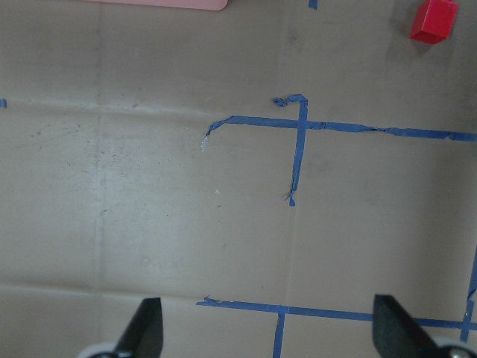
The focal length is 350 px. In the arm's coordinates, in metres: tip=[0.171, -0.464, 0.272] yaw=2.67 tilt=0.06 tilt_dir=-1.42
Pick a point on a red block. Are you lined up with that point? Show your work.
Red block: pixel (436, 14)
Spot straight below the gripper: (258, 213)
Error right in the picture ~ 0.193 m
Error up in the picture ~ 0.220 m
Picture right, in the arm's axes = (cos(yaw), sin(yaw)) = (cos(2.67), sin(2.67)) = (-0.891, 0.454)
Picture up, in the arm's axes = (-sin(yaw), cos(yaw)) = (-0.454, -0.891)
Move = error right * picture right + error up * picture up = 0.193 * (-0.891, 0.454) + 0.220 * (-0.454, -0.891) = (-0.272, -0.108) m
New position = tip + move = (0.171, -0.464) + (-0.272, -0.108) = (-0.101, -0.572) m
Length of the move = sqrt((-0.272)**2 + (-0.108)**2) = 0.293 m
Lined up (within 0.02 m)? 0.293 >= 0.02, so no
